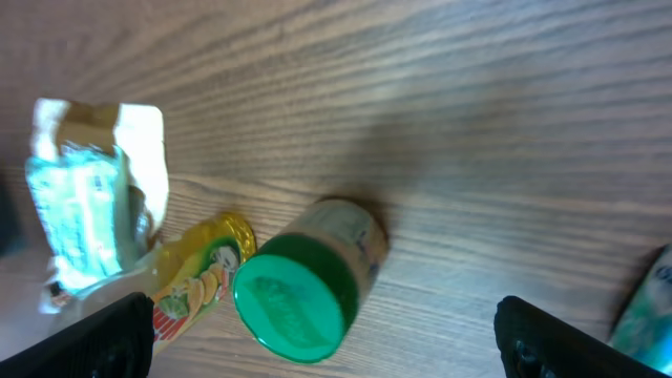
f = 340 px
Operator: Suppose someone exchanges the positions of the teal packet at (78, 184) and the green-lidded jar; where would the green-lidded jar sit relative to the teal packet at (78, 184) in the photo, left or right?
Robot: left
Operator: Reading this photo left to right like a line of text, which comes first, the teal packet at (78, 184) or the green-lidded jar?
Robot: the teal packet
